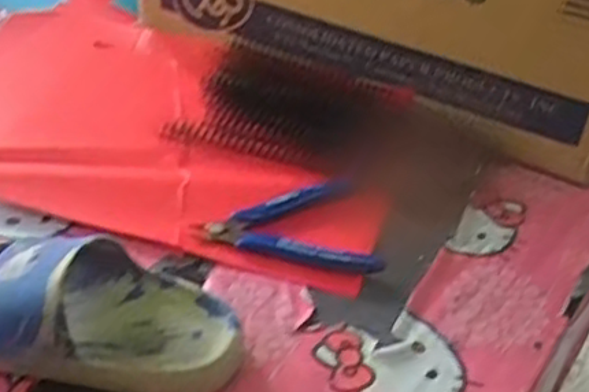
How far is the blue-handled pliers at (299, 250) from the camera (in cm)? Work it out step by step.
Opposite edges: (197, 226), (350, 186)
Real size across the view ≈ 10.4 cm
Size in pixels = √((350 − 197)² + (226 − 186)²) = 158 px
Focal length ≈ 860 px
Depth = focal length × real size ÷ size in pixels = 860 × 10.4 ÷ 158 = 56.6 cm
